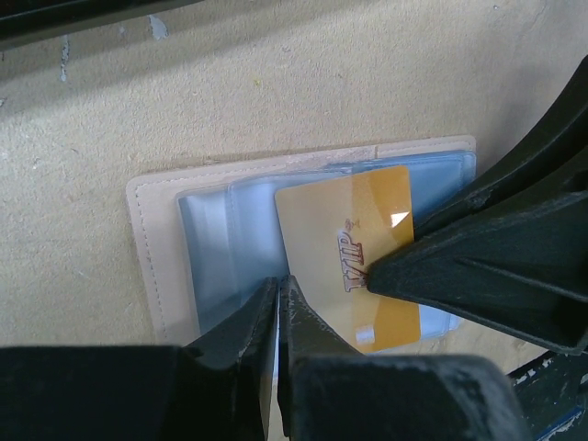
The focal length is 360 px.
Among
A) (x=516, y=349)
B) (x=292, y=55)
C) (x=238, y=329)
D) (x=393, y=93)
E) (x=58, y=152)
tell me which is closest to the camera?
(x=238, y=329)

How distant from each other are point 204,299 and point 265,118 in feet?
0.248

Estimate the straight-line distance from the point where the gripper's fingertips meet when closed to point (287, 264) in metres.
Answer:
0.009

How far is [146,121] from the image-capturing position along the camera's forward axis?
0.400 ft

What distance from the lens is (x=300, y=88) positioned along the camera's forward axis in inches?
5.52

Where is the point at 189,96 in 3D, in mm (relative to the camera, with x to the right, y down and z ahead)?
(-38, -45, 125)

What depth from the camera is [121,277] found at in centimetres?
13.0

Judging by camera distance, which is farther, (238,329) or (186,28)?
(186,28)

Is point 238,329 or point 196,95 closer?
point 238,329

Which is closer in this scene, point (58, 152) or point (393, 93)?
point (58, 152)

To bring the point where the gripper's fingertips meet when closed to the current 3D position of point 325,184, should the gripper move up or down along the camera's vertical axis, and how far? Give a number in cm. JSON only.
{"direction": "up", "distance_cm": 4.1}

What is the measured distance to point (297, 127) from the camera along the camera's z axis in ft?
0.469

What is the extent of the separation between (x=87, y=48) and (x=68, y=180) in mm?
42

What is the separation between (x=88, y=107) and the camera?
11.4 cm

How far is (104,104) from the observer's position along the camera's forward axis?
0.380 feet

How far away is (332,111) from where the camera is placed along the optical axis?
0.484 feet

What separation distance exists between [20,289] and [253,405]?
10.4 centimetres

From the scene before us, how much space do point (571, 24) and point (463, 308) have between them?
0.167m

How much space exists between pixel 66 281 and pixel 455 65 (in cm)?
18.6

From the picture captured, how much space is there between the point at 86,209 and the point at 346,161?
0.102 metres

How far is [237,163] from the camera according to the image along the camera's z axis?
0.137 m

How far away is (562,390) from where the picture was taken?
0.268 m

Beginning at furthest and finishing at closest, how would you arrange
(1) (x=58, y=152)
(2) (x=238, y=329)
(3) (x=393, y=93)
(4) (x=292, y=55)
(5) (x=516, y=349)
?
(5) (x=516, y=349) > (3) (x=393, y=93) > (4) (x=292, y=55) > (1) (x=58, y=152) > (2) (x=238, y=329)

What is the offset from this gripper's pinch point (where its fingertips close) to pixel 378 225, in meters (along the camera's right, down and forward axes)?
(0.041, -0.024, 0.001)

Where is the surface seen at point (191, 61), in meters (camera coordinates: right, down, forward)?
(-0.037, -0.056, 0.123)

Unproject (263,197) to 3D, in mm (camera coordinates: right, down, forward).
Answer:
(-14, -10, 141)

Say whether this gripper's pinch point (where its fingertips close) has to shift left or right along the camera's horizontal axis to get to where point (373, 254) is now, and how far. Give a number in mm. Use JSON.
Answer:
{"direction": "right", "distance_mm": 40}
